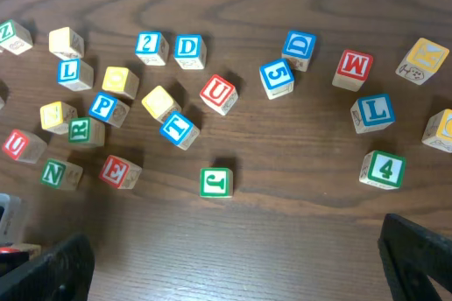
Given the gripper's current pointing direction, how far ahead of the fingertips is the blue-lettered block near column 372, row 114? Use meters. About 0.198 meters.
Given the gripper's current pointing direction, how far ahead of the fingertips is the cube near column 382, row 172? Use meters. About 0.163 meters.
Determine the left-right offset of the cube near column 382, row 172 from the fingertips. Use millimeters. 147 millimeters to the right.
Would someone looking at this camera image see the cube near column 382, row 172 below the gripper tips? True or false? False.
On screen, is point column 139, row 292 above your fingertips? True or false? False.
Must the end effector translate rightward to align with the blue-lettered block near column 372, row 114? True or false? True.
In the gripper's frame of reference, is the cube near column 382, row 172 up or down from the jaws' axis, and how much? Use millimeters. 65 millimeters down.
